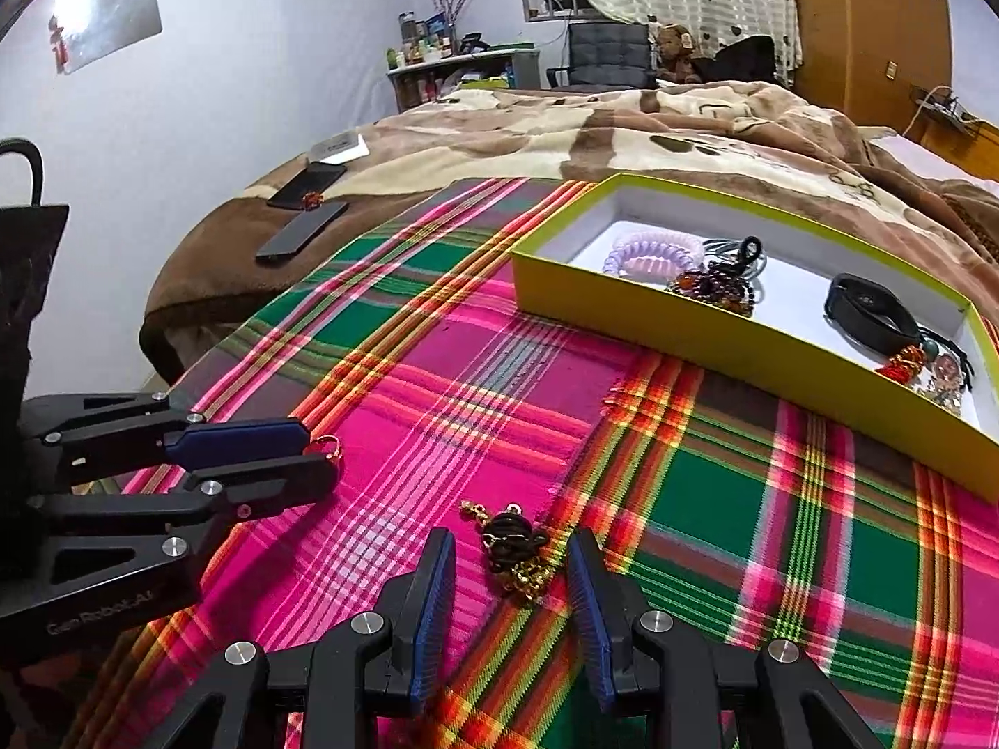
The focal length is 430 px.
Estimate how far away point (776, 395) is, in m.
0.158
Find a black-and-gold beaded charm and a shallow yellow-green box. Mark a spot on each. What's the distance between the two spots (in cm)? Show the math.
Black-and-gold beaded charm: pixel (512, 543), depth ≈ 12.0 cm
Shallow yellow-green box: pixel (787, 350), depth ≈ 14.0 cm
Difference across the image ≈ 12.5 cm
Depth difference = 14.0 - 12.0 = 2.0 cm
Straight-line distance = √(difference across the image² + depth difference²) = √(12.5² + 2.0²) = 12.7 cm
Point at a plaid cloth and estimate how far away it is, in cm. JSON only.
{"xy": [756, 520], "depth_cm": 12.6}
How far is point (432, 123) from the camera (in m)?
0.791
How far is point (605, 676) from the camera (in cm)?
6.8
